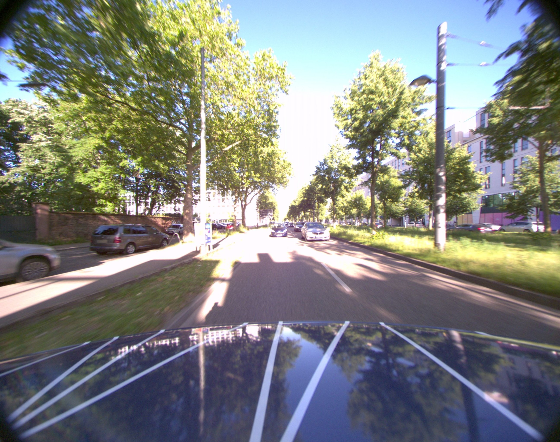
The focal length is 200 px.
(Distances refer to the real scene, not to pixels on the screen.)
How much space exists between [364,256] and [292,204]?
4400 cm

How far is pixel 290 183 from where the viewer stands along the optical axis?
3812cm

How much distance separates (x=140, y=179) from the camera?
84.4ft

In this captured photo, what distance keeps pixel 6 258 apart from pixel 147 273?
2.91 m

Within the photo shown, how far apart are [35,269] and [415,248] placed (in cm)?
1326

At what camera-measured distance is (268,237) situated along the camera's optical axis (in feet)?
71.6

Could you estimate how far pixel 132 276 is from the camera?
5463 millimetres

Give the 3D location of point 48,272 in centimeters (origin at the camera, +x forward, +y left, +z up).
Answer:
(543, 642, -135)

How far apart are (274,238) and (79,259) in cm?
1386

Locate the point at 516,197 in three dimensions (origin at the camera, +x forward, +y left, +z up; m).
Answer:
(24.32, -29.07, 3.19)

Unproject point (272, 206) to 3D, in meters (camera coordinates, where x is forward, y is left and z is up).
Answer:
(60.66, 2.49, 5.24)

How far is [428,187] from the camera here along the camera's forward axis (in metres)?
25.0

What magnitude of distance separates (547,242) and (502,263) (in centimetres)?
1124

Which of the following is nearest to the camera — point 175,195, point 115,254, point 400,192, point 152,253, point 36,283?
point 36,283

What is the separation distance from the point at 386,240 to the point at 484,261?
6.05 meters

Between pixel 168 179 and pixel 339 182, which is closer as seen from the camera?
pixel 339 182

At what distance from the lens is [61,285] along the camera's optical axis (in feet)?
15.7

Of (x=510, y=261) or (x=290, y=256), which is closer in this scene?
(x=510, y=261)

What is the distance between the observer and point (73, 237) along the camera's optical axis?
53.2ft

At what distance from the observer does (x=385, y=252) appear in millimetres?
8873

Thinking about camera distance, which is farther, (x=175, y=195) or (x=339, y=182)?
(x=175, y=195)

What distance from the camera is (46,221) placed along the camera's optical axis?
1455cm

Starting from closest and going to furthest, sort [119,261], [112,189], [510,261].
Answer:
[510,261] → [119,261] → [112,189]
